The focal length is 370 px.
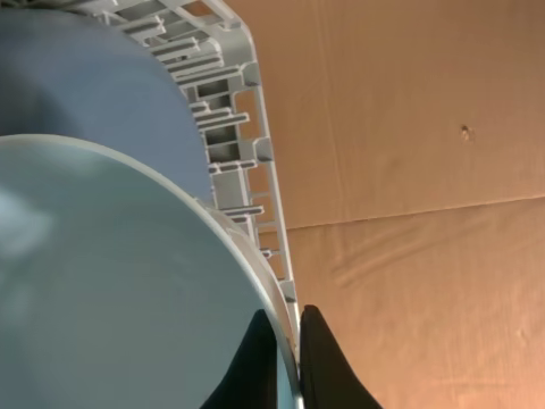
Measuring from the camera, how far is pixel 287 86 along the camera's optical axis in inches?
23.36

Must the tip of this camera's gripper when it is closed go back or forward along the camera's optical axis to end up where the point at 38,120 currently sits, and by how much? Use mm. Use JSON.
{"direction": "forward", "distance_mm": 61}

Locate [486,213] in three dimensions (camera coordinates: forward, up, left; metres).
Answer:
(0.533, -0.013, -0.321)

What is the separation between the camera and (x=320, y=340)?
74 mm

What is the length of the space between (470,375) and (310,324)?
63.7 centimetres

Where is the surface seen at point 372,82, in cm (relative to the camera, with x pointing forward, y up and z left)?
(55.4, 18.7, -15.4)

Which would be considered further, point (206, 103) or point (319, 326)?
point (206, 103)

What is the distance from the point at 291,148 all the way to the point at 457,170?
10.17 inches

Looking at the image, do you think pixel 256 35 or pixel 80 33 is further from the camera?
pixel 256 35

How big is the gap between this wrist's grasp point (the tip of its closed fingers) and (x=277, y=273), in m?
0.41

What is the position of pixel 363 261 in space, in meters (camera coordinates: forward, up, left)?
(0.599, -0.094, -0.151)

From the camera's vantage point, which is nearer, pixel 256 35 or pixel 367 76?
pixel 367 76

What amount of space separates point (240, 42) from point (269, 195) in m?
0.19

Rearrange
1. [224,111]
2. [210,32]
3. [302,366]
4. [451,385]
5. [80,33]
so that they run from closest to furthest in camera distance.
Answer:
[302,366] → [80,33] → [210,32] → [224,111] → [451,385]

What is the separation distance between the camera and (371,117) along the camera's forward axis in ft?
1.84

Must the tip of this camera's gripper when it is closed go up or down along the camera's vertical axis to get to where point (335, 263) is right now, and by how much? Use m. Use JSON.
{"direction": "down", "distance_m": 0.063}

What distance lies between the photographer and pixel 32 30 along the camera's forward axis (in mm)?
167

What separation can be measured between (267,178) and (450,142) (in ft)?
0.93

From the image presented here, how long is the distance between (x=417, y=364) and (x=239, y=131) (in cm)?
47.4

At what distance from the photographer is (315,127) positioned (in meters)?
0.59

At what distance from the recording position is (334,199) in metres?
0.60

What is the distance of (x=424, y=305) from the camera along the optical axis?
58.1 centimetres

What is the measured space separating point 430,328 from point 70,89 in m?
0.60

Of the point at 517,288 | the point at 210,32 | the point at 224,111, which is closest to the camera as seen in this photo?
the point at 210,32

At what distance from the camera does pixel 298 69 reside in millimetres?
585

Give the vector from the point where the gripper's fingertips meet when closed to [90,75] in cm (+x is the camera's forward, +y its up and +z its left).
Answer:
(8.5, 9.6, 9.2)

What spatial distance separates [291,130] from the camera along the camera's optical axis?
1.974 feet
